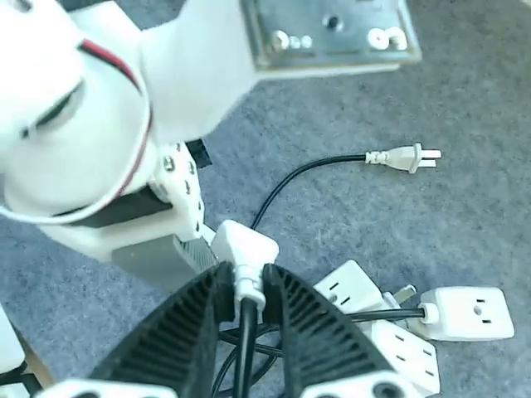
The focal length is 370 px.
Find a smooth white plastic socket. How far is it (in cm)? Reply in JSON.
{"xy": [238, 245], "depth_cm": 12.9}
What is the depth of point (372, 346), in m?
0.09
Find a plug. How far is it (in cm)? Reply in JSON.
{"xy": [404, 157], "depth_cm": 28.3}
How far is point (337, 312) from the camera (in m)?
0.10
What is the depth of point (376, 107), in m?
0.31
